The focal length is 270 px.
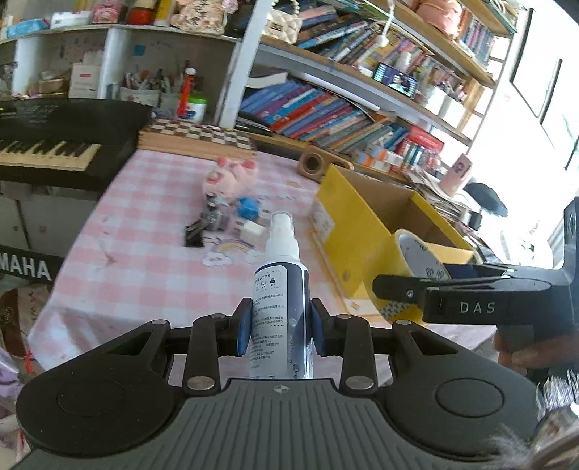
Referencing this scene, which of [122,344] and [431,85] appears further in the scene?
[431,85]

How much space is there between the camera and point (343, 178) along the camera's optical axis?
0.432m

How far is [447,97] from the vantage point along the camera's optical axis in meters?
0.734

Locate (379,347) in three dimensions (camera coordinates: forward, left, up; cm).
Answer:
(9.1, -3.7, -4.0)

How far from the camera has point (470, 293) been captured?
0.111m

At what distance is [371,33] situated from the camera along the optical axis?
65.2 centimetres

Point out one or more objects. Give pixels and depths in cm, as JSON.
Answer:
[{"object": "spray bottle", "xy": [280, 289], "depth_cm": 12.7}]

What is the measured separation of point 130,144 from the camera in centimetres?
51.6

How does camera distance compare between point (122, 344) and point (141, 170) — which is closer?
point (122, 344)

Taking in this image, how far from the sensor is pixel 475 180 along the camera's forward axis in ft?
4.510

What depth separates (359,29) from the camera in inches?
24.85

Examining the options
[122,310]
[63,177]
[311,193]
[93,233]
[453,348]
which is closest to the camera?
[453,348]

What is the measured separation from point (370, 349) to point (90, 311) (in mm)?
281

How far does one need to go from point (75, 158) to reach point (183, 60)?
1.906 ft

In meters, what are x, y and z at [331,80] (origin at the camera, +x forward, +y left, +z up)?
(0.811, -0.181, 0.559)

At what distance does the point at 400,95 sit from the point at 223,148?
615 mm

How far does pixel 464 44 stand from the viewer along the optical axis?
601 millimetres

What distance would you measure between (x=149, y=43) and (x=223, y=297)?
96.3 cm
